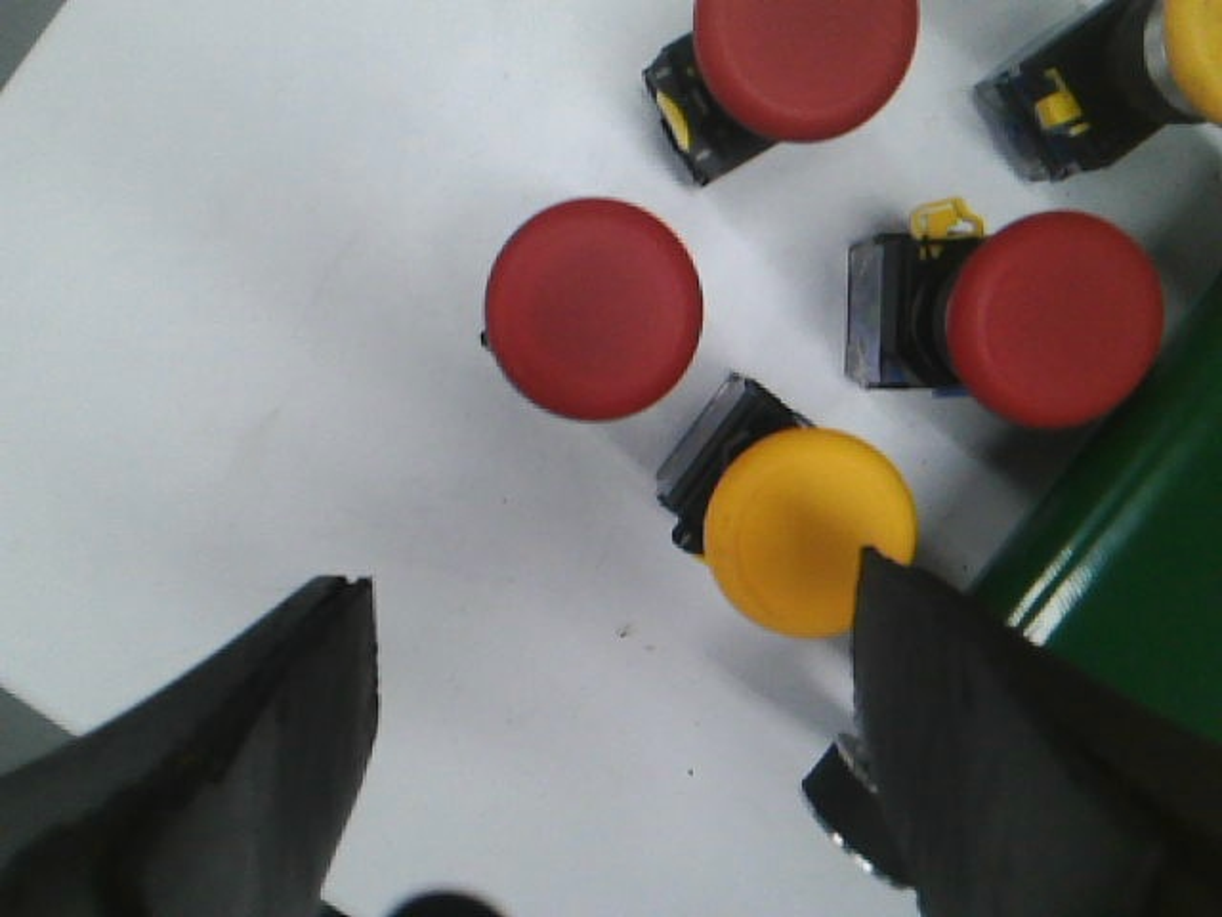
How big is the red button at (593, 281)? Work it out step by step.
Physical span ≈ 3.8 cm
Opposite edges: (593, 199), (593, 419)
Span in the image = 419 - 199 = 220 px
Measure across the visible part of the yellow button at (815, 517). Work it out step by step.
Physical span ≈ 3.8 cm
Opposite edges: (735, 606), (877, 451)
Span in the image = √((877 - 735)² + (606 - 451)²) = 210 px
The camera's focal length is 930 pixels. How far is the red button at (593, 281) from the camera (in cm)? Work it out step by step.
Depth = focal length × physical span / span in the image = 930 × 3.8 / 220 = 16.1 cm
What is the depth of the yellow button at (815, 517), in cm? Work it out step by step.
Depth = focal length × physical span / span in the image = 930 × 3.8 / 210 = 16.8 cm
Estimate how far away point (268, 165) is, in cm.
22.7
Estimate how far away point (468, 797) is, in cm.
25.2
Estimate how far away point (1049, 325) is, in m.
0.167
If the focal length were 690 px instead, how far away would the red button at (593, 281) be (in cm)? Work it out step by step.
Depth = focal length × physical span / span in the image = 690 × 3.8 / 220 = 11.9 cm
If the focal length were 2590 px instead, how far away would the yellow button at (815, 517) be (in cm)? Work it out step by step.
Depth = focal length × physical span / span in the image = 2590 × 3.8 / 210 = 46.9 cm
